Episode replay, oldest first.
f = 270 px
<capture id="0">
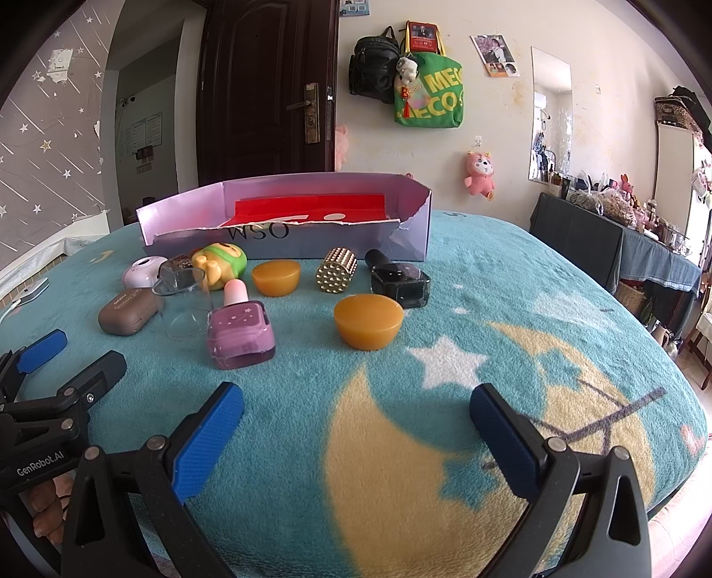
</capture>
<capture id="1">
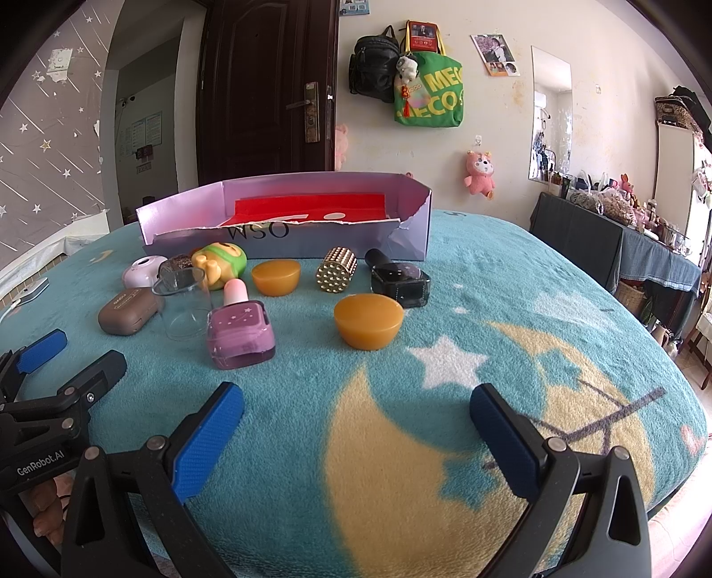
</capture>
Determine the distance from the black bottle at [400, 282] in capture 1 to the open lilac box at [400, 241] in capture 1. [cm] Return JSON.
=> {"answer_cm": 7.9}
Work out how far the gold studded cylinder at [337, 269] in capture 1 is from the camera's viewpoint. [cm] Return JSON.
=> {"answer_cm": 18.3}
